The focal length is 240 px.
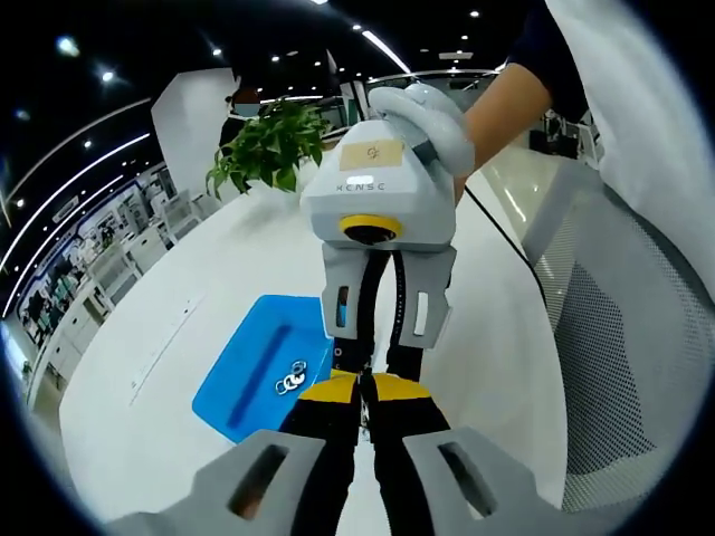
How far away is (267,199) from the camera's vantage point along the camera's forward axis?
0.888 m

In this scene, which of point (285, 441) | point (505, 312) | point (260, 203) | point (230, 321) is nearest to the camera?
point (285, 441)

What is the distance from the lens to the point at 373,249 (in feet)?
0.484

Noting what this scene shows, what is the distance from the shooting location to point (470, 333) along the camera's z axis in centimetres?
22.8

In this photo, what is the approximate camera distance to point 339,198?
0.284ft

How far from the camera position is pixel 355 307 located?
149 millimetres

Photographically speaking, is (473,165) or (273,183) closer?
(473,165)

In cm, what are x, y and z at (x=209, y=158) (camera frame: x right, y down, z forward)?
(-200.3, -146.5, 236.3)

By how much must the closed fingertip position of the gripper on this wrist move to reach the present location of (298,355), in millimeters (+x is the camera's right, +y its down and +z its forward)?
(-76, 41, 136)

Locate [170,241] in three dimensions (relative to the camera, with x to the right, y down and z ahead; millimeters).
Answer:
(-2215, -321, 2044)

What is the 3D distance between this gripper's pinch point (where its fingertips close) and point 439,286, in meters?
0.067

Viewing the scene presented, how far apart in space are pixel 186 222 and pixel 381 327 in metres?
2.870

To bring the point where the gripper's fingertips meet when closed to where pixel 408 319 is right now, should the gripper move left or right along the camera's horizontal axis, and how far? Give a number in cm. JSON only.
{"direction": "right", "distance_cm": 2.4}

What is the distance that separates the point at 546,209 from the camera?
27.1 centimetres

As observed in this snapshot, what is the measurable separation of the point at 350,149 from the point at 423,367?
20.1 cm

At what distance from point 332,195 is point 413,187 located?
3.1 centimetres

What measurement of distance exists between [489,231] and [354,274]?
0.322 m

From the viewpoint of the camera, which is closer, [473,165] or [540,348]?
[473,165]

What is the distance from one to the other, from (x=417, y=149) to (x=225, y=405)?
280mm

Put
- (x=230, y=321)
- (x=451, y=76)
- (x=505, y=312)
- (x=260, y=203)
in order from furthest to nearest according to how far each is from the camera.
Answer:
1. (x=451, y=76)
2. (x=260, y=203)
3. (x=230, y=321)
4. (x=505, y=312)

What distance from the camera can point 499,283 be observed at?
0.271 m

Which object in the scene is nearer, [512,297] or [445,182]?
[445,182]

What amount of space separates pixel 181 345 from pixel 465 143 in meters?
0.453

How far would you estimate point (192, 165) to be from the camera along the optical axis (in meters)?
2.351

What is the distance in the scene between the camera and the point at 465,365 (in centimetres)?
20.0

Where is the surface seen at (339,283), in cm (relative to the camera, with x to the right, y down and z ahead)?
(-1.5, 0.9, 15.3)

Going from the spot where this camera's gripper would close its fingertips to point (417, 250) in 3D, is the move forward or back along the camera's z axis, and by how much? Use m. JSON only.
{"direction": "forward", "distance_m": 0.019}
